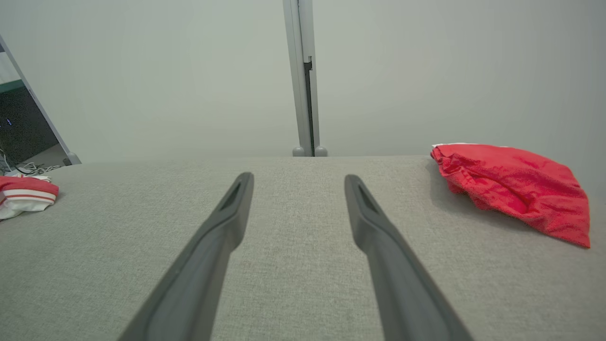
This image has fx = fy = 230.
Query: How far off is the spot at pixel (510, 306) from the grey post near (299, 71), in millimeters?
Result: ~588 millimeters
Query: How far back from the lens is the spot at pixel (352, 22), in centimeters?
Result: About 52.1 centimeters.
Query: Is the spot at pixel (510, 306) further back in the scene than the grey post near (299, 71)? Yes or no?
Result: no
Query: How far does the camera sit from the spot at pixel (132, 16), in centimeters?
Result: Depth: 59.5 centimeters.
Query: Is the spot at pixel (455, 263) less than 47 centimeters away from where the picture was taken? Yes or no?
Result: yes
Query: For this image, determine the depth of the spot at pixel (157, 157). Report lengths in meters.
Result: Maybe 0.846 meters.
